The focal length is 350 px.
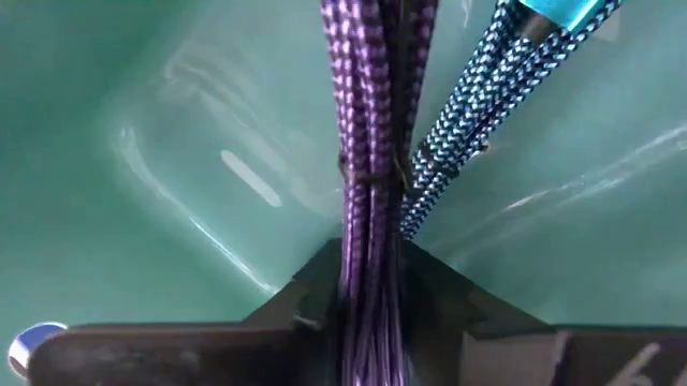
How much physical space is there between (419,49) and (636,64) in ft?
0.240

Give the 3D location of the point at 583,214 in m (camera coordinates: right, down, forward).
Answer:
(0.078, 0.006, 0.113)

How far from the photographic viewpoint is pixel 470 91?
0.098 meters

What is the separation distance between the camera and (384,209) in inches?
3.00

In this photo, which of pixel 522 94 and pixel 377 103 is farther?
pixel 522 94

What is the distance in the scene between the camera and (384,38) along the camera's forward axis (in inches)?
2.60

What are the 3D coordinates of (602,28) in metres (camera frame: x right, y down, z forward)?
(0.072, -0.047, 0.096)

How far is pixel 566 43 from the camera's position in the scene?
87 millimetres

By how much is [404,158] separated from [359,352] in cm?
4.5

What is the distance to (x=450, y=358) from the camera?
0.201ft

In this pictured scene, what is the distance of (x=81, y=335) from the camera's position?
0.112 feet

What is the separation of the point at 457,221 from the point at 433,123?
36 mm

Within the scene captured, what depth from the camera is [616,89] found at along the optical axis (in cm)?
10.0

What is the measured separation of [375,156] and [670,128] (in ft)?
0.297

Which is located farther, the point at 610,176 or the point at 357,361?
the point at 610,176

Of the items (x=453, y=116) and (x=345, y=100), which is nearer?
(x=345, y=100)

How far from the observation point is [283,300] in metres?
0.066
